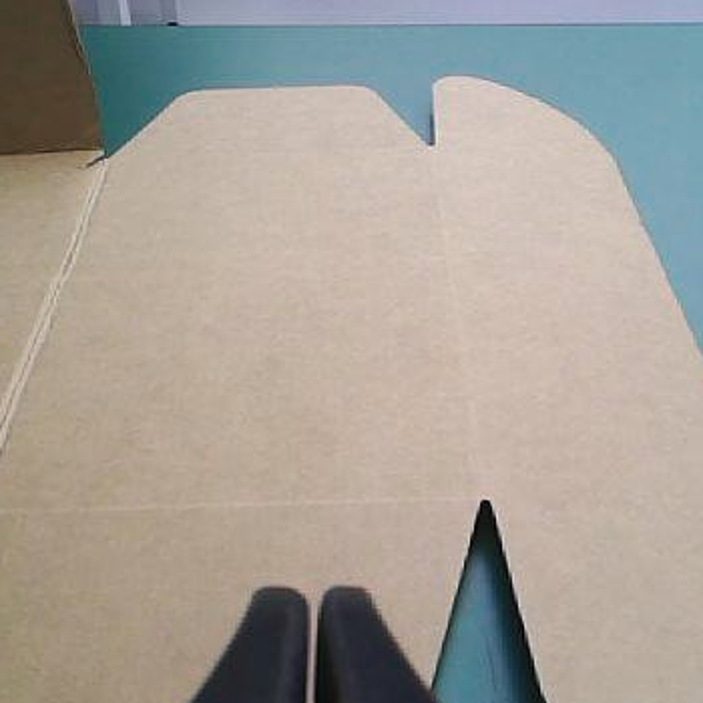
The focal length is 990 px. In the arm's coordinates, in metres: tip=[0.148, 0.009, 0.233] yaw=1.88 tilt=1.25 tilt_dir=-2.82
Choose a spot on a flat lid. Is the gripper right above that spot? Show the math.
Flat lid: at (260, 322)
Going straight down, the gripper lands: below the picture
Gap right in the picture ≈ -0.025 m
Gap up in the picture ≈ 0.285 m
Picture right, in the arm's axes = (cos(yaw), sin(yaw)) = (cos(1.88), sin(1.88)) = (-0.304, 0.953)
Picture up, in the arm's axes = (-sin(yaw), cos(yaw)) = (-0.953, -0.304)
Move = gap right × picture right + gap up × picture up = -0.025 × (-0.304, 0.953) + 0.285 × (-0.953, -0.304) = (-0.264, -0.110) m
New position = tip + move = (0.148, 0.009) + (-0.264, -0.110) = (-0.116, -0.101) m
Length of the move = √((-0.264)² + (-0.110)²) = 0.286 m
Lined up (within 0.02 m)? 0.286 ≥ 0.02, so no
